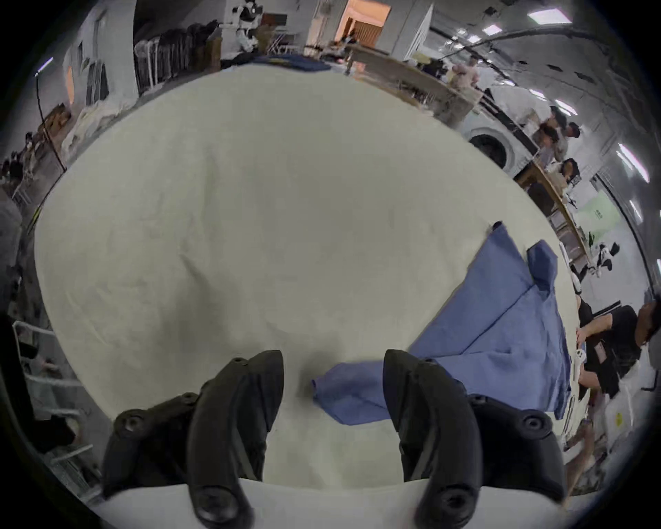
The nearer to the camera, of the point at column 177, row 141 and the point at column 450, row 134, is the point at column 177, row 141.
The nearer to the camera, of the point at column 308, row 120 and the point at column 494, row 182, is the point at column 308, row 120.
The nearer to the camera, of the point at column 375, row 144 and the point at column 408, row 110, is the point at column 375, row 144.
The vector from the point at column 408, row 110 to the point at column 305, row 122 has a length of 52.2 centimetres.
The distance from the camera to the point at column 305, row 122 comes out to 26.7 centimetres.
